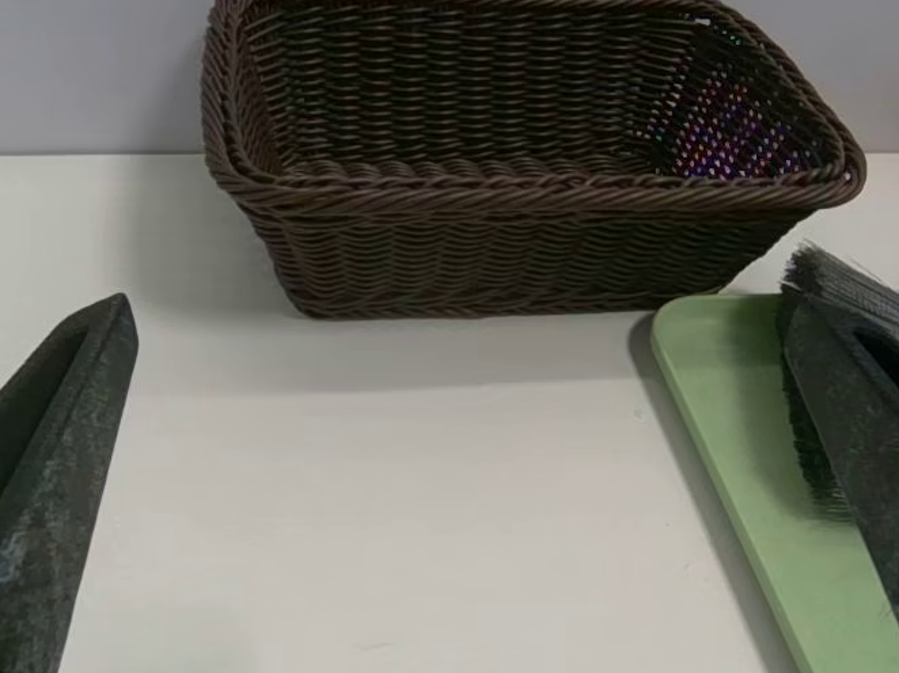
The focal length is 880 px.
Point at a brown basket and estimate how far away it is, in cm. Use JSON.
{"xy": [527, 135], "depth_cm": 54.1}
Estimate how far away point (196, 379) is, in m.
0.405
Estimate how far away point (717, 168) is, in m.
0.487
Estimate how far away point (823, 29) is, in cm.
53.4
